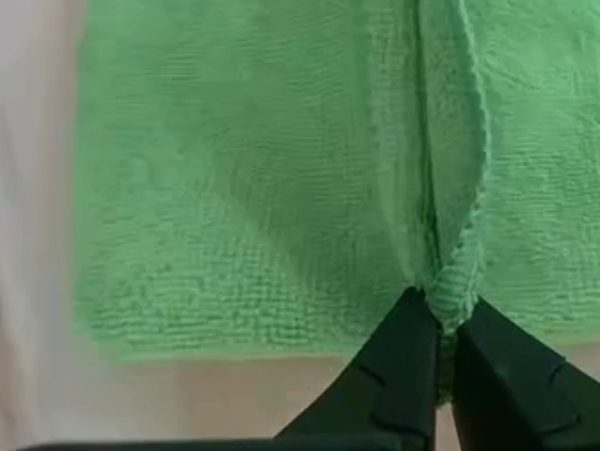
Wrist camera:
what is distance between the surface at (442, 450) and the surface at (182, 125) About 11.3 cm.
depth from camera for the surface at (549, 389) Roughly 6.4 cm.
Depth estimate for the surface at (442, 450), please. 14.8 cm from the camera.
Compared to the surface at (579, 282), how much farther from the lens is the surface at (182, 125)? It's 3.2 cm deeper.
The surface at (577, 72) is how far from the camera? About 14.7 cm.
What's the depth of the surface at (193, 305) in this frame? Depth: 15.8 cm.
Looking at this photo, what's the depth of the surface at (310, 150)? Close to 15.8 cm.
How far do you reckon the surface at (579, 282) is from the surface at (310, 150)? Best guess: 7.9 cm.
